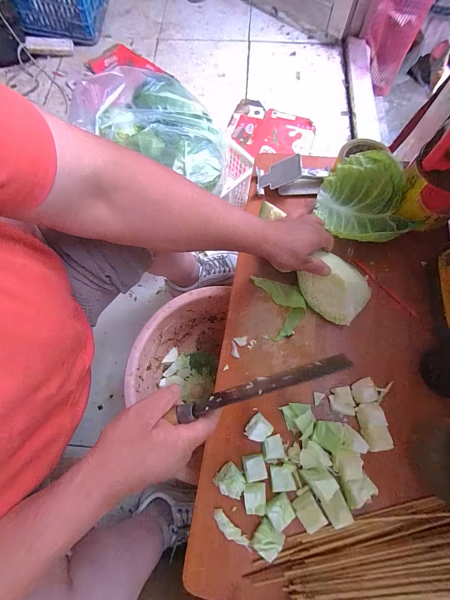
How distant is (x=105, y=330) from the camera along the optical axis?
29.01 inches

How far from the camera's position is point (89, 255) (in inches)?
13.07

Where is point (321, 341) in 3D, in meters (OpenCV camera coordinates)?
(0.166, 0.070, 0.439)

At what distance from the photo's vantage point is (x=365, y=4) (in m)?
1.029

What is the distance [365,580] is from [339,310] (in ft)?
1.135

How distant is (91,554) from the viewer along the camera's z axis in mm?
327

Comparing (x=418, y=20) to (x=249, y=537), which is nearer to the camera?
(x=249, y=537)

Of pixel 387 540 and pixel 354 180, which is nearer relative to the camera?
pixel 387 540

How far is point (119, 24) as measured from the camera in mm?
1128

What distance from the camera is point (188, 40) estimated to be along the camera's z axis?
1076mm

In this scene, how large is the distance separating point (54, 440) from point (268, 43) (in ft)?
4.864

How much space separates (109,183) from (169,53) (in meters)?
1.260

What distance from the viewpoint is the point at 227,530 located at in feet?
1.163

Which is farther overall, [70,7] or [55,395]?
[70,7]

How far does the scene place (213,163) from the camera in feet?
1.858

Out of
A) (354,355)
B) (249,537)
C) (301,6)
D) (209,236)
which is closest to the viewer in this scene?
(209,236)

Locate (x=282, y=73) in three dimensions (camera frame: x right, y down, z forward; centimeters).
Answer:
(23.0, -90.7, 102.3)

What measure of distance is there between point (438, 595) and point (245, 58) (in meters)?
1.507

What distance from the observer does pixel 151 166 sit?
0.261 m

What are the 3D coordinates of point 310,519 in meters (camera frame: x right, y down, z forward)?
(0.113, 0.289, 0.337)

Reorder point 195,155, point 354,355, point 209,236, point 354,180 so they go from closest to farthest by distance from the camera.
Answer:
point 209,236
point 354,355
point 354,180
point 195,155

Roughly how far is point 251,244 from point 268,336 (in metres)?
0.179

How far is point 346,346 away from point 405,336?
9.2 cm
